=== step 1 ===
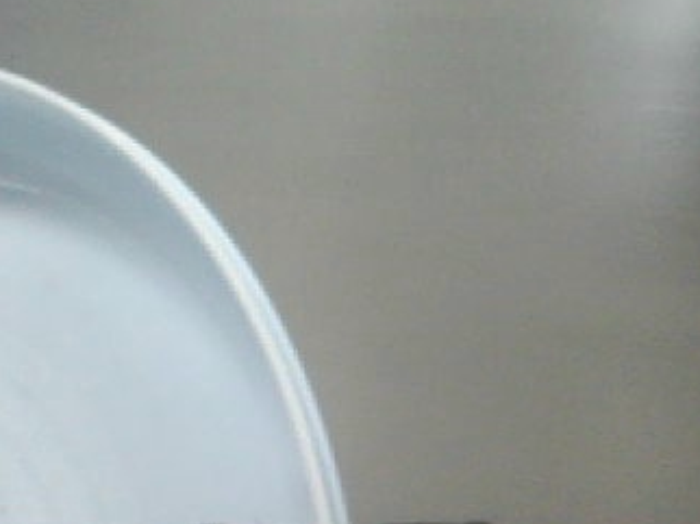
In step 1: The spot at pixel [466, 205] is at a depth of 5.8 feet.
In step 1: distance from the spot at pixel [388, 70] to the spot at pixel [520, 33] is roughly 0.9 feet
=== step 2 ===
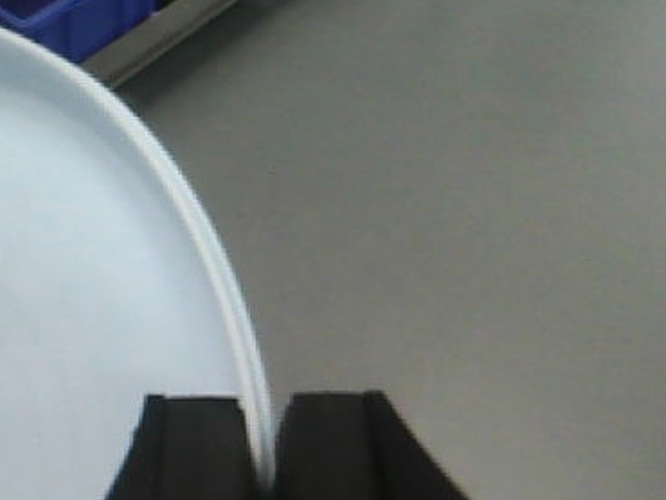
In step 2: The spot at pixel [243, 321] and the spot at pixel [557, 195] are 4.9 feet apart.
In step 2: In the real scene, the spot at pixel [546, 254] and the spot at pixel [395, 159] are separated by 1.0 feet, point to point.
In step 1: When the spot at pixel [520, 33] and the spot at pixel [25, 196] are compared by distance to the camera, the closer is the spot at pixel [25, 196].
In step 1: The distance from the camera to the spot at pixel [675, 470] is 4.4 feet.
